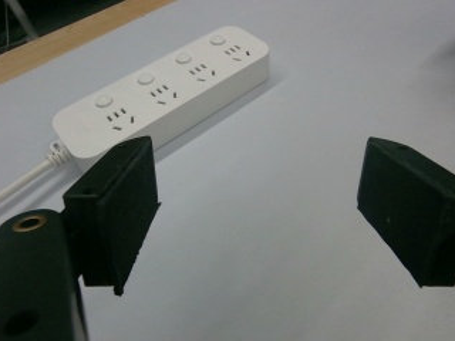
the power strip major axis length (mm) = 197
